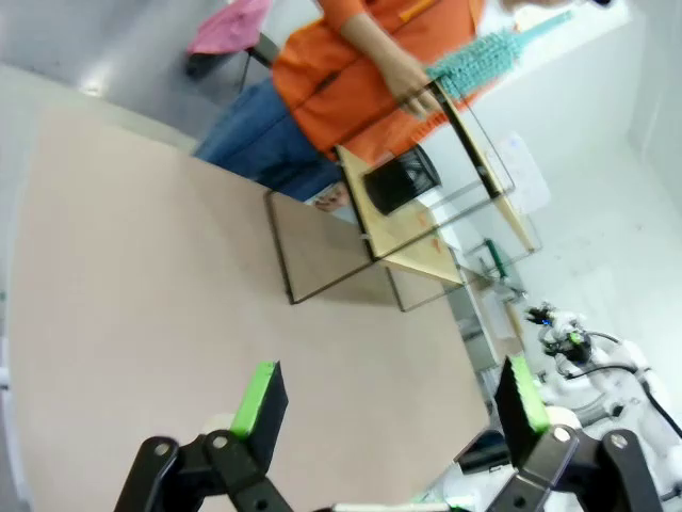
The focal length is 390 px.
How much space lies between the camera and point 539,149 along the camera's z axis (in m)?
3.207

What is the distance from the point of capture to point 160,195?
0.559 metres

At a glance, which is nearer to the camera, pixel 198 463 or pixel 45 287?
pixel 198 463

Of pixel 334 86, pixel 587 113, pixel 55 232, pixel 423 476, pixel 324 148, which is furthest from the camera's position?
pixel 587 113

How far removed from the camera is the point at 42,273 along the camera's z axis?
337 mm

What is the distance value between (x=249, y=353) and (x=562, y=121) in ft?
11.398

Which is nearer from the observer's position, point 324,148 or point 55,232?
point 55,232

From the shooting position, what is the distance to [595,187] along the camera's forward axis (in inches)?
118.67

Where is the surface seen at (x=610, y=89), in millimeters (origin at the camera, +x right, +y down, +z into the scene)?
(2363, -1529, 2584)

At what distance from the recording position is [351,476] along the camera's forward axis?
558mm

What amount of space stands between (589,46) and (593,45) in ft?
0.111

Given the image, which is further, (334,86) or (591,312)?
(591,312)

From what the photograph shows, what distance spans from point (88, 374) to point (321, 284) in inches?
20.93

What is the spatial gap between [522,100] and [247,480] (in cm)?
336.3

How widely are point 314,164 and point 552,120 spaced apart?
2935mm

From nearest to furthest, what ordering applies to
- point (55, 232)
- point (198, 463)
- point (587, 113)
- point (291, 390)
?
point (198, 463) → point (55, 232) → point (291, 390) → point (587, 113)

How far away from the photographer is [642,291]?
270.6 centimetres

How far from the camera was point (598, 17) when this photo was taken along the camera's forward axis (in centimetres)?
200.9

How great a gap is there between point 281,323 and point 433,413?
495 millimetres

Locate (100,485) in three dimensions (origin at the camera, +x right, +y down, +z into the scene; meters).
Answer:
(-0.233, 0.215, 0.275)

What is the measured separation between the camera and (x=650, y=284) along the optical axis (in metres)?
2.659

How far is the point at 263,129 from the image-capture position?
0.853 metres

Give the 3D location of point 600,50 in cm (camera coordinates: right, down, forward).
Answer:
(208.6, -170.9, 228.4)
